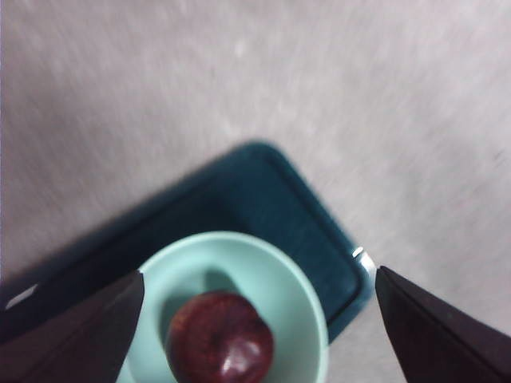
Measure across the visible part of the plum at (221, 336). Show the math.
Real size ≈ 5.9 cm
Endpoints: (169, 336), (272, 336)
Size in pixels = 272 - 169 = 103 px
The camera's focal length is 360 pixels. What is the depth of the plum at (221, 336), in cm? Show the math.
Distance = focal length * real size / size in pixels = 360 * 5.9 / 103 = 20.6 cm
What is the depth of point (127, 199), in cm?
26.5
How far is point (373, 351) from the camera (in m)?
0.285
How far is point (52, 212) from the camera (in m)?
0.248
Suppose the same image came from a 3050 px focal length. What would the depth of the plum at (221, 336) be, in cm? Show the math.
Distance = focal length * real size / size in pixels = 3050 * 5.9 / 103 = 174.7 cm
